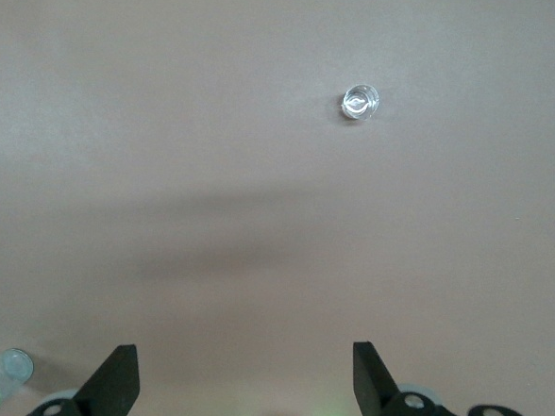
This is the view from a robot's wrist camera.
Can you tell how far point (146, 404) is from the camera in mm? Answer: 701 mm
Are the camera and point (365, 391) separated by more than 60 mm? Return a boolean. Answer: True
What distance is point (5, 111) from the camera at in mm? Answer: 606 mm
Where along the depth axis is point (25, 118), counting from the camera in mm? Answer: 606 mm
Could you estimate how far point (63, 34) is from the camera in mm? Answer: 575 mm
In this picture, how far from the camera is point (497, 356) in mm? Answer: 634 mm
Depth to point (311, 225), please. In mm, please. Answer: 611 mm
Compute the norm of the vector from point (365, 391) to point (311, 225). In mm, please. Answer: 479 mm
